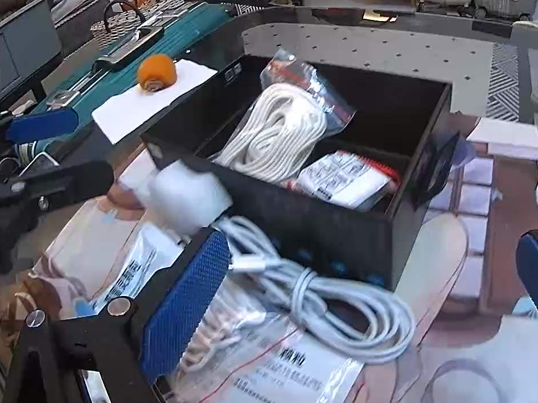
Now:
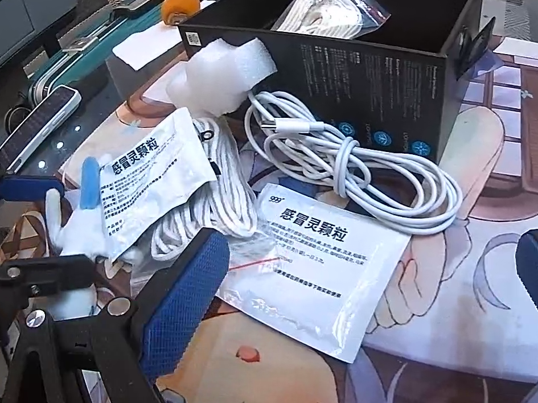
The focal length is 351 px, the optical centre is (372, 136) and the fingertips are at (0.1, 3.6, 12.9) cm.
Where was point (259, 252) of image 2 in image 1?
[229, 371]
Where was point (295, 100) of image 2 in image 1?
[253, 228]
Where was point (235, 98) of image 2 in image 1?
[197, 227]
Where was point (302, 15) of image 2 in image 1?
[264, 116]
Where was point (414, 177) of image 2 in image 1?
[367, 310]
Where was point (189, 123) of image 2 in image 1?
[159, 235]
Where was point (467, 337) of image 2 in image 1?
out of view
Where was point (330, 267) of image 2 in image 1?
[290, 390]
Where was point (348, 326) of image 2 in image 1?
out of view
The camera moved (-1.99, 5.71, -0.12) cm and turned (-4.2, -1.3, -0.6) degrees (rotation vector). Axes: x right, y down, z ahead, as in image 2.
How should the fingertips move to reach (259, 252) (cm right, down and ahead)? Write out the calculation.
In image 1: (229, 371)
Lens distortion: too large to triangulate
Estimated depth ≈ 15.3 cm
Right of the camera ≈ -5.3 cm
Down from the camera ≈ 5.5 cm
From the fingertips = (right, down, depth) - fingertips = (-5.3, 5.5, 15.3) - (0.1, 3.6, 12.9) = (-5.4, 1.9, 2.4) cm
Between the fingers? no
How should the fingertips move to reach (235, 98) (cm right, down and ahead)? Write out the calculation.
In image 1: (197, 227)
Lens distortion: too large to triangulate
Estimated depth ≈ 18.2 cm
Right of the camera ≈ -7.5 cm
Down from the camera ≈ -2.1 cm
From the fingertips = (right, down, depth) - fingertips = (-7.5, -2.1, 18.2) - (0.1, 3.6, 12.9) = (-7.6, -5.7, 5.3) cm
Between the fingers? no
